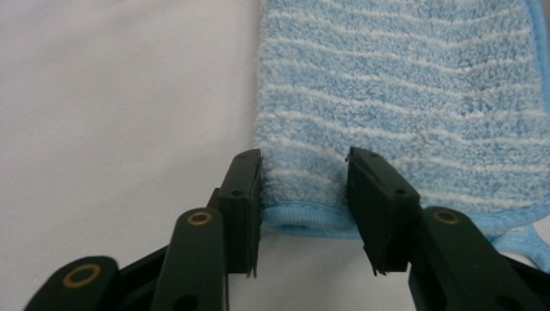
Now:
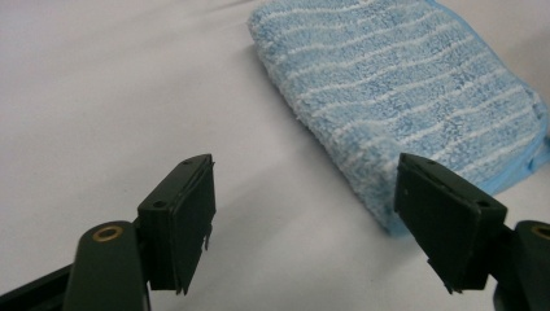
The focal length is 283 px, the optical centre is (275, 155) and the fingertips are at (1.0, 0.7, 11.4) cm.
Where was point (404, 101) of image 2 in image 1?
[381, 91]
